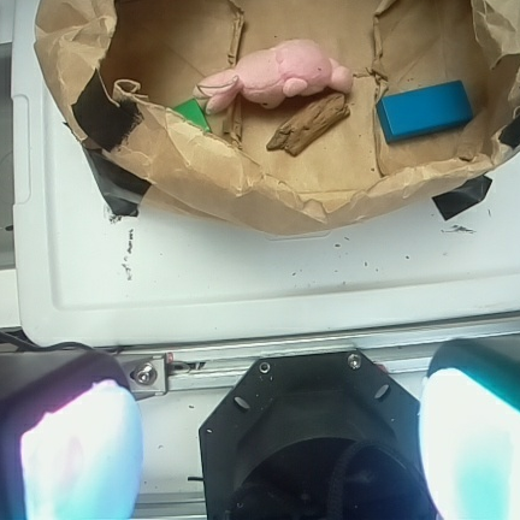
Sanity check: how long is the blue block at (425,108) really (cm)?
Around 6.4cm long.

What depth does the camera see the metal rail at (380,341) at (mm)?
Close to 270mm.

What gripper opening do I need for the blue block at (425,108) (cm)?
About 3.1cm across.

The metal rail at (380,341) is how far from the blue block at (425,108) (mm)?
roughly 163mm

